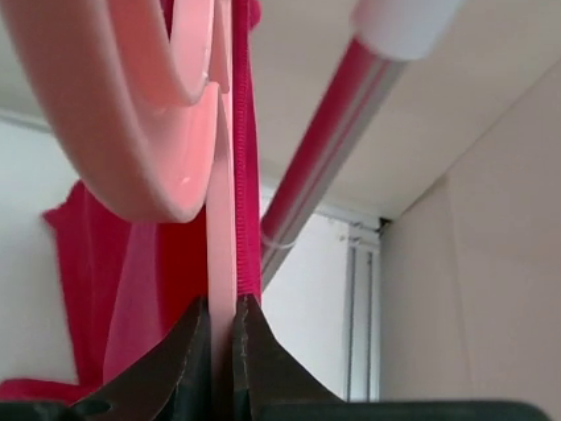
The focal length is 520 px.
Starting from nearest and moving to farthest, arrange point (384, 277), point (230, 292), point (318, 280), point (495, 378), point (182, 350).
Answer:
point (182, 350) < point (230, 292) < point (495, 378) < point (318, 280) < point (384, 277)

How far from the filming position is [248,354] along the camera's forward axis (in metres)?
0.10

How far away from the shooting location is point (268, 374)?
0.282 ft

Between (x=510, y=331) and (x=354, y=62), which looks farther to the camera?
(x=510, y=331)

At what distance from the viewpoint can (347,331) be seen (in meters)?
0.76

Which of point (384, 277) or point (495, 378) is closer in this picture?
point (495, 378)

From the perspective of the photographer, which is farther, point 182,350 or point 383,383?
point 383,383

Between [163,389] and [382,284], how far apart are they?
80.0 centimetres

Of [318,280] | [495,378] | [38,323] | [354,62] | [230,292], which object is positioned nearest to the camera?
[230,292]

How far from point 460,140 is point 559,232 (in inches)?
9.18

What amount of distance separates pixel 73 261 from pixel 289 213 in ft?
1.64

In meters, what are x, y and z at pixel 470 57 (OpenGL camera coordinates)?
(0.222, 0.179, -0.634)

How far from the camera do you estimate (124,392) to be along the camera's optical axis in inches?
3.03

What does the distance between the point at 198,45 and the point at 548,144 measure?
58.5cm

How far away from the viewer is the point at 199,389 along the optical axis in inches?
3.16

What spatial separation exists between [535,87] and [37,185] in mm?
659

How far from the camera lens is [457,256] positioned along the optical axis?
0.70 meters

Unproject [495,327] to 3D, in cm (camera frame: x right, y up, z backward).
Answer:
(23.9, -13.2, -59.1)

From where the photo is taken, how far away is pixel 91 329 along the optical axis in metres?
0.58

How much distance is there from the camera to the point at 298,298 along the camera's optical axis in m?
0.76

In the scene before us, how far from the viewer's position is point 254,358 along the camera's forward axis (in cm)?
9.4

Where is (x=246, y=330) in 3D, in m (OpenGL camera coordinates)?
(-0.007, -0.025, -0.109)

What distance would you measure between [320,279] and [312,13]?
0.38 metres
